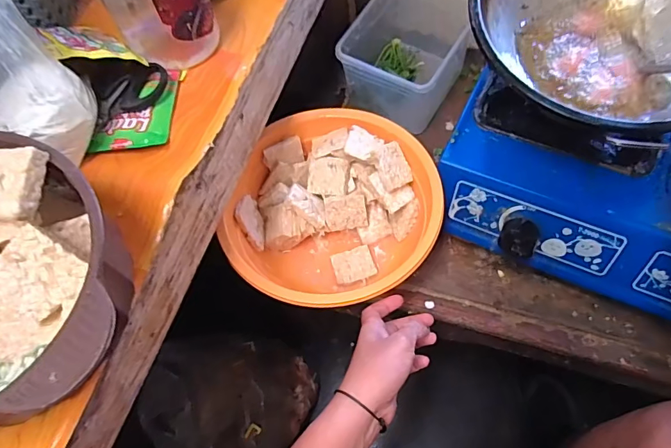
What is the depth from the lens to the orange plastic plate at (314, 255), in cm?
56.4
